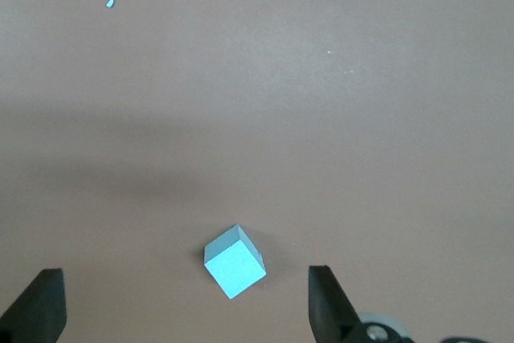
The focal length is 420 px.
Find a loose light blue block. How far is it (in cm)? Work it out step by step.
Position in the image: (235, 261)
Opposite edges: (216, 237), (250, 285)
Size in the image = sqrt((250 - 216)^2 + (285 - 237)^2) = 59 px
Actual size ≈ 7.8 cm
Depth = focal length * actual size / size in the image = 420 * 7.8 / 59 = 55.5 cm
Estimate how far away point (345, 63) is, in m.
0.564
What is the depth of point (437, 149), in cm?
57.2
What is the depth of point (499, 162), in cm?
57.3
